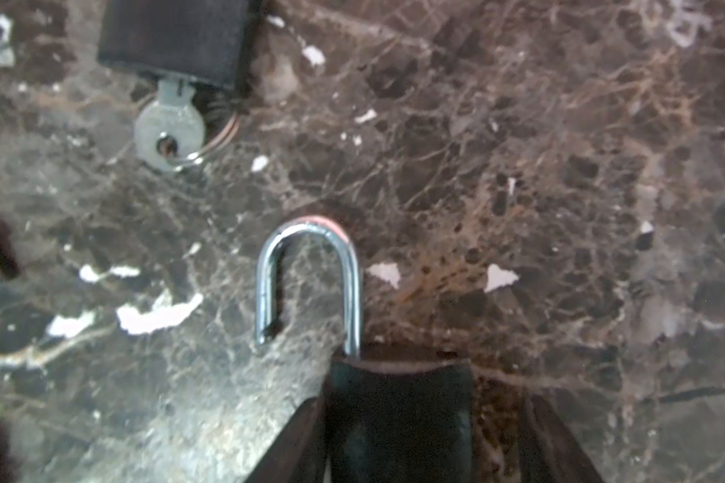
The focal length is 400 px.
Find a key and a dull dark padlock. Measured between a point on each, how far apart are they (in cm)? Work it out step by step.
Key: at (169, 122), depth ≈ 9.4 cm
Dull dark padlock: at (181, 16), depth ≈ 9.0 cm
Gap across the image ≈ 2.2 cm
Depth gap = 9.4 - 9.0 = 0.4 cm
Straight-line distance = sqrt(gap across the image^2 + depth gap^2) = sqrt(2.2^2 + 0.4^2) = 2.2 cm
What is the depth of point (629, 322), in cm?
9.9
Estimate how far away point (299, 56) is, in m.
0.101
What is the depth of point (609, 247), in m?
0.099
